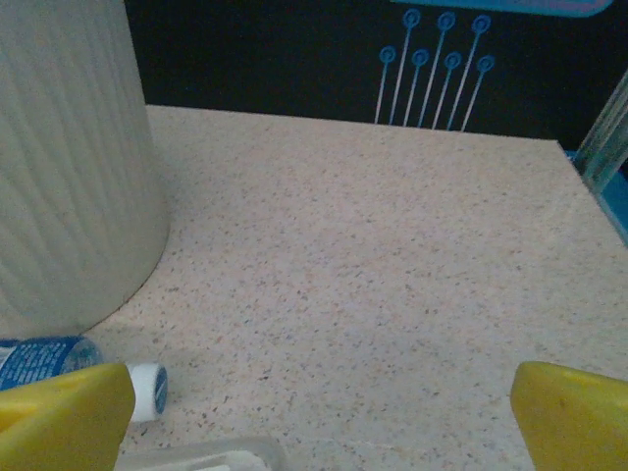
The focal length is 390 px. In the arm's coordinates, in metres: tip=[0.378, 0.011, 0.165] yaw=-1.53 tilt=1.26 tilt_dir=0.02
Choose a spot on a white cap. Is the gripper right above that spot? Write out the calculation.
White cap: pixel (149, 377)
Going straight down, the gripper lands: below the image
Gap right in the image: about -0.084 m
Gap up in the image: about 0.051 m
Image right, in the arm's axes = (cos(yaw), sin(yaw)) = (cos(-1.53), sin(-1.53)) = (0.041, -0.999)
Image up, in the arm's axes = (-sin(yaw), cos(yaw)) = (0.999, 0.041)
Move = gap right * image right + gap up * image up = -0.084 * (0.041, -0.999) + 0.051 * (0.999, 0.041) = (0.048, 0.086) m
Target = tip + move = (0.378, 0.011) + (0.048, 0.086) = (0.426, 0.097) m
Length of the move = sqrt(0.048^2 + 0.086^2) = 0.098 m
Lined up (within 0.02 m)? 0.098 >= 0.02, so no
